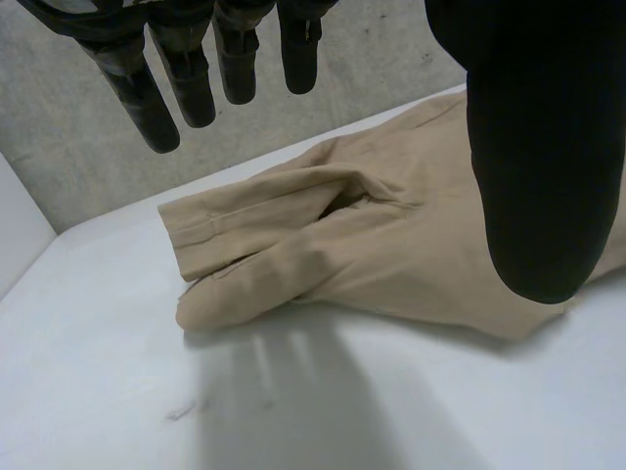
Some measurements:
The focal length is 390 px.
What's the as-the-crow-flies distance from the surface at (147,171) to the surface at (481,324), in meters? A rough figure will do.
0.66 meters
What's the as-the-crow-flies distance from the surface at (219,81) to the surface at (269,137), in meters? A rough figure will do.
0.13 meters
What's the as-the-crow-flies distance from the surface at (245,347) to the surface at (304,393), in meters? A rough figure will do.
0.06 meters
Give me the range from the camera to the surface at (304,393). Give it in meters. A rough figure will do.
0.21 meters
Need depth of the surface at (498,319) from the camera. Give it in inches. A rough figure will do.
8 inches
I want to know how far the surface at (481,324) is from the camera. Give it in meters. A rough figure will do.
0.21 meters
